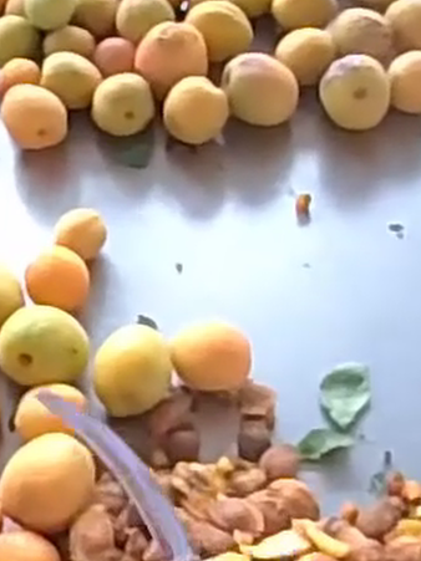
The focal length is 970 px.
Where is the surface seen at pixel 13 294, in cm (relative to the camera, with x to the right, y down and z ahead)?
(-10.8, 0.7, 52.5)

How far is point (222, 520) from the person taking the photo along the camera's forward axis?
466 millimetres

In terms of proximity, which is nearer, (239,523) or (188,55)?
(239,523)

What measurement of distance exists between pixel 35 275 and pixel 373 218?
0.721 ft

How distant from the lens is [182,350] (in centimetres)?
50.9

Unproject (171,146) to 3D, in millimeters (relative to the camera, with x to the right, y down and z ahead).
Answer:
(-27, -93, 665)

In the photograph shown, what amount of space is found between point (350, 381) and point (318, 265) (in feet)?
0.28

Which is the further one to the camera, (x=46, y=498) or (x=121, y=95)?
(x=121, y=95)

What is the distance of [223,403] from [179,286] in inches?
3.30

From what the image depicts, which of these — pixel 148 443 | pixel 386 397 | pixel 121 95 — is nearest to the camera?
pixel 148 443

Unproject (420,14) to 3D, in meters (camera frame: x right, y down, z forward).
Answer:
(0.146, -0.185, 0.668)

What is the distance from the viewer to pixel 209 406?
0.53 meters

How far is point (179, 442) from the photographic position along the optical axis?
500 millimetres

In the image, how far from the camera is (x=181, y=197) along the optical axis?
2.098ft

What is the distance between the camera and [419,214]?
2.047ft

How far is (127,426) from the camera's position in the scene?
1.681 feet

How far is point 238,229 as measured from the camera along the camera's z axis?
61.4 centimetres

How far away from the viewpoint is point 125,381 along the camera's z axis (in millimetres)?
491

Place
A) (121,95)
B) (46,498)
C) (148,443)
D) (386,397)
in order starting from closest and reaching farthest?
(46,498) → (148,443) → (386,397) → (121,95)

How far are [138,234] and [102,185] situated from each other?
5.5 centimetres

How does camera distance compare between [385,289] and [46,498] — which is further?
[385,289]

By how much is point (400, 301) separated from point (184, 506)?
186 mm

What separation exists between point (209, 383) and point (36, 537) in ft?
0.40
